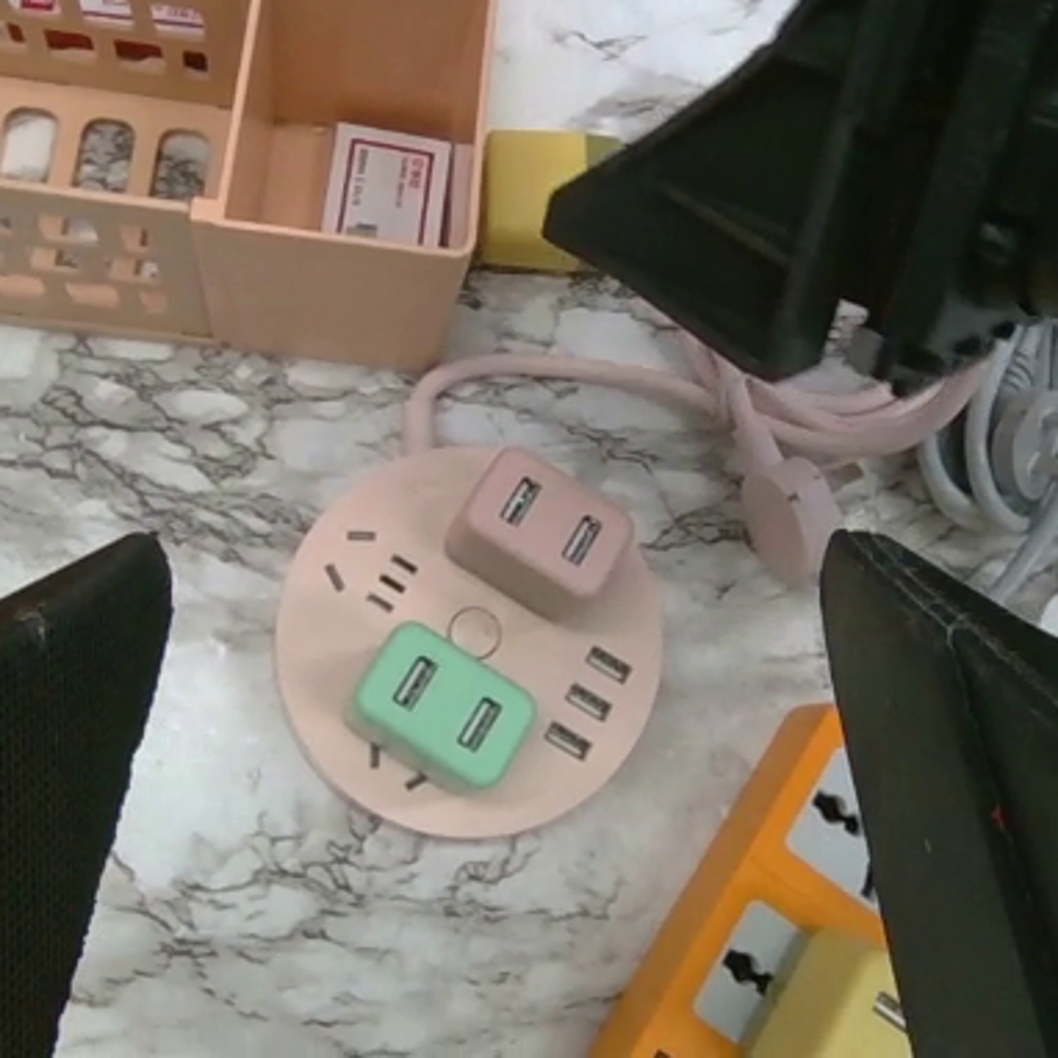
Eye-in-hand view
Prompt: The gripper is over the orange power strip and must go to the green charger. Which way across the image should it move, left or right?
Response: Left

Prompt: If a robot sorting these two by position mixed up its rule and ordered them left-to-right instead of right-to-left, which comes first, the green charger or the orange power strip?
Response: The green charger

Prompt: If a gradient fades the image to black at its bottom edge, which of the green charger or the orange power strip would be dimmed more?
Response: The orange power strip

